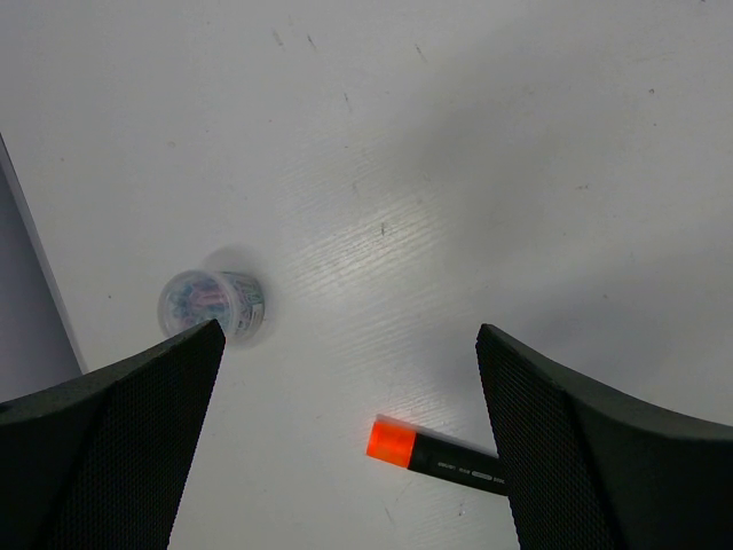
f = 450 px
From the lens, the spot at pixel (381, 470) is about 34.1 cm away.
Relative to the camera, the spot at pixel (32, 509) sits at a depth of 6.7 cm.
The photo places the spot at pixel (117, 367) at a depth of 10.3 cm.
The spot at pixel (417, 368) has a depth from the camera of 33.4 cm.
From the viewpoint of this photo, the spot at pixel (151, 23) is 37.8 cm away.
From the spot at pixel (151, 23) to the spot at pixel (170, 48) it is 3.0 cm.
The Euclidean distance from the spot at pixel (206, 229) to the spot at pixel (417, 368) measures 20.3 cm.
